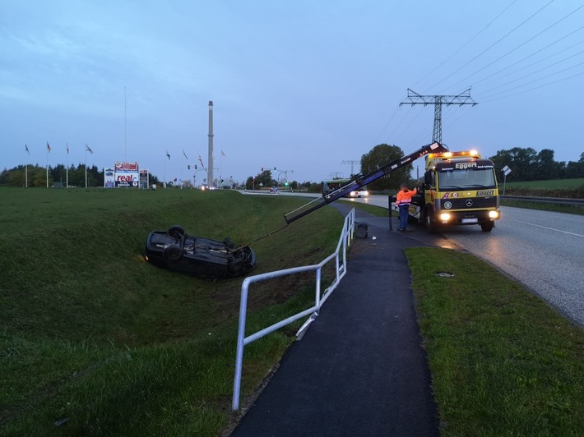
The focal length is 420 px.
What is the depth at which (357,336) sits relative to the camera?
5.71 metres

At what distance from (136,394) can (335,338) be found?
8.70 ft

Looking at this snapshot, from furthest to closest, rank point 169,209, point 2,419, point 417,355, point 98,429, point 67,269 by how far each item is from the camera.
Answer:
1. point 169,209
2. point 67,269
3. point 417,355
4. point 2,419
5. point 98,429

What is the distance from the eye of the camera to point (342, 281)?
29.8 feet

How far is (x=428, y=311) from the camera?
655cm

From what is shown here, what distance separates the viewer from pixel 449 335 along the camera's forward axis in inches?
213

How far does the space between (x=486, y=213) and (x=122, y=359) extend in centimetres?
1479

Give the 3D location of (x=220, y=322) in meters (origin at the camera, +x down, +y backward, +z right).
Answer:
(2.64, -10.58, -1.80)

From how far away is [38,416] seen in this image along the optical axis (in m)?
3.76

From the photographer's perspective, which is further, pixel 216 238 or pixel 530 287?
pixel 216 238

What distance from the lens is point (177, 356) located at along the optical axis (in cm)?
495

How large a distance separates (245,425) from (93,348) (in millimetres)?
4781

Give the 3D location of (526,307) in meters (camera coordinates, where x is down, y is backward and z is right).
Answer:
(1.37, -6.42, 3.61)

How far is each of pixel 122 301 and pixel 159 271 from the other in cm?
359

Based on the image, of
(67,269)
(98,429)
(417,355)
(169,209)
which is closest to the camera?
(98,429)

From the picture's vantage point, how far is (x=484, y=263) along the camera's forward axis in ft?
34.1

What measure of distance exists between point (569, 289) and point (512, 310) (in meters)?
2.30

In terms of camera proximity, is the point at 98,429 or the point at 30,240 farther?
the point at 30,240

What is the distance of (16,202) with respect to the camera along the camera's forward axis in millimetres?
24281

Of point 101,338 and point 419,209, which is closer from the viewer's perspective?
point 101,338

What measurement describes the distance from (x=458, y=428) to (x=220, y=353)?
2750mm

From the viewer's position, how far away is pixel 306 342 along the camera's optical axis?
17.9 ft

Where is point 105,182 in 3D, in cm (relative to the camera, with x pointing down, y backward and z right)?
(-658, -7675, -3428)
